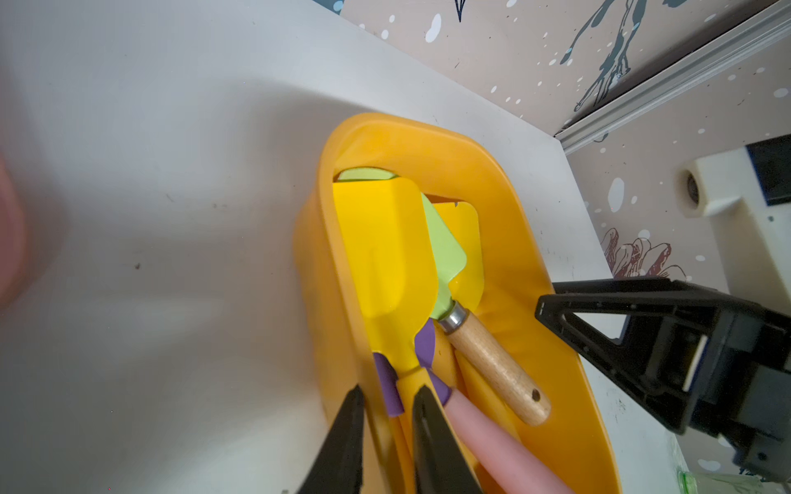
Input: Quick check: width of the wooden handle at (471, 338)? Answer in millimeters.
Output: 20 mm
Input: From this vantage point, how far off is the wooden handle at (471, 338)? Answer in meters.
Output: 0.165 m
